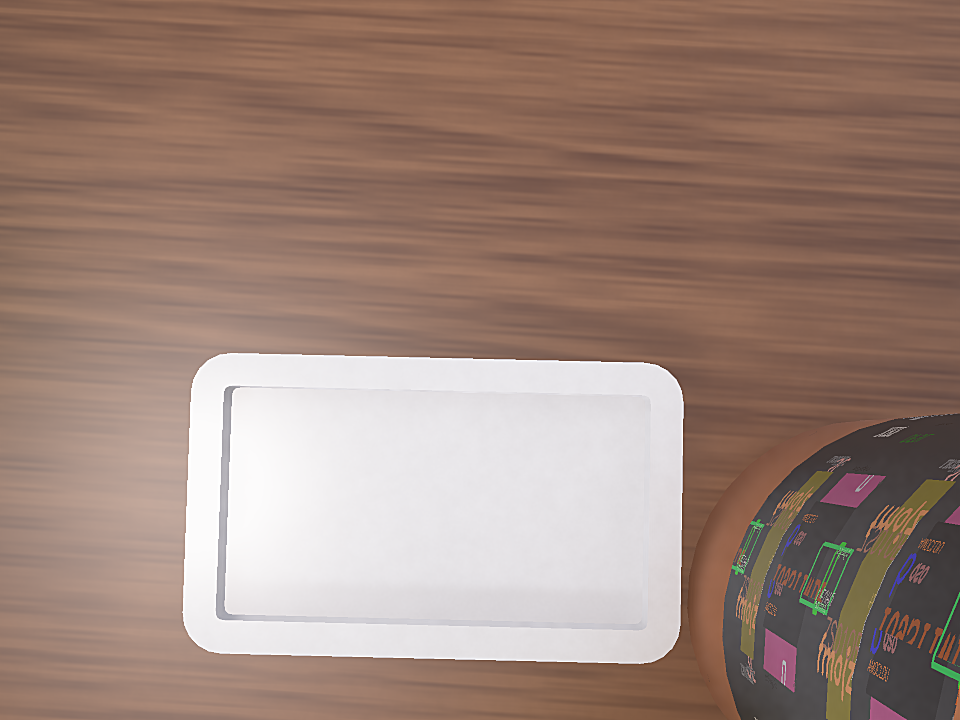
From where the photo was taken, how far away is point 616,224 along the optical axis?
27.3 cm

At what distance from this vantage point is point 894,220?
0.273 m

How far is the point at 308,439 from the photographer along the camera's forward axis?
26.7 cm

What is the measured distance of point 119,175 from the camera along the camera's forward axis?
0.899 feet

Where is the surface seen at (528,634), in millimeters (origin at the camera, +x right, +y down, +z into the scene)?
(10, 54, 256)

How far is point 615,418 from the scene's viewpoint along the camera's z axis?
26.7 cm

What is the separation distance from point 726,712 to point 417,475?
76 mm

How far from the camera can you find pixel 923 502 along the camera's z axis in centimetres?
15.4

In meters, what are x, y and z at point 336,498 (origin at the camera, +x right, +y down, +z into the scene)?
(-0.029, 0.028, 0.266)

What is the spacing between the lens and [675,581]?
0.256 metres

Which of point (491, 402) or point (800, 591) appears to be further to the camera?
point (491, 402)

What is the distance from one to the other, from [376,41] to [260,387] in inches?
3.04

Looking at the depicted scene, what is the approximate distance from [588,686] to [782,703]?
0.088 m

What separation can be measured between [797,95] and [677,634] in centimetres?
11.5

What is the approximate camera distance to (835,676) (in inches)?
6.14
